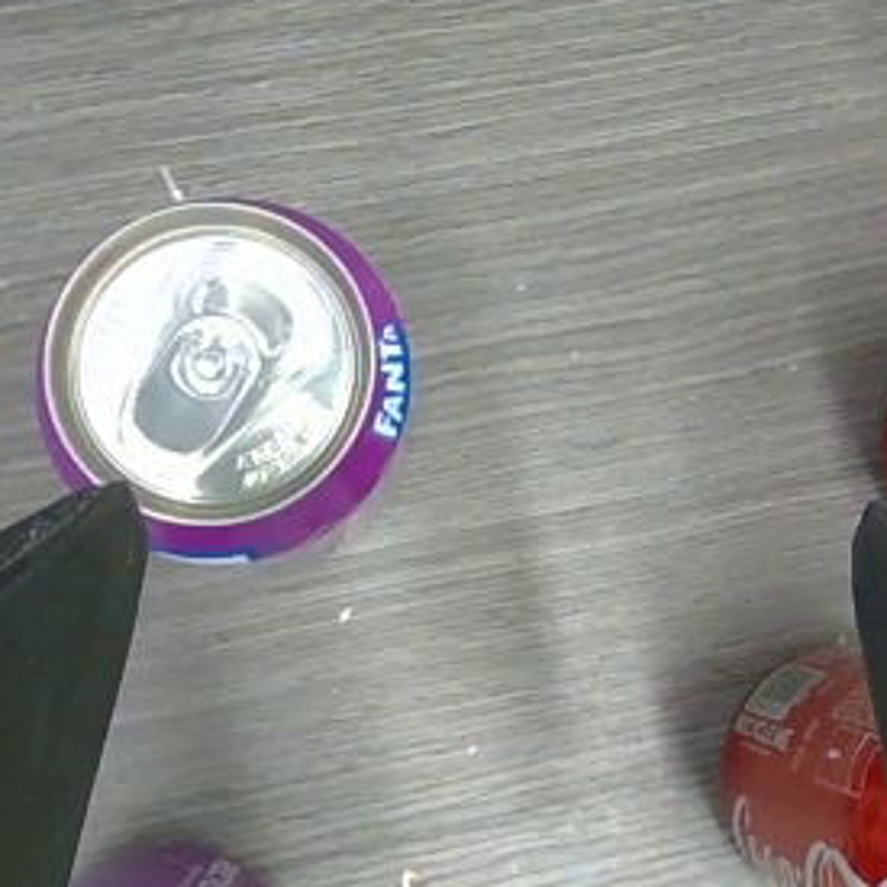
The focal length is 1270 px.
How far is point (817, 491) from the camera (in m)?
0.329
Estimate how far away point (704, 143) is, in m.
0.341
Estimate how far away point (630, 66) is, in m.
0.343
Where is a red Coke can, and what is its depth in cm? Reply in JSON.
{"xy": [811, 804], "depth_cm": 24.0}
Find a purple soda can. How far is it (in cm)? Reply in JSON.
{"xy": [224, 353], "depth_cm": 20.7}
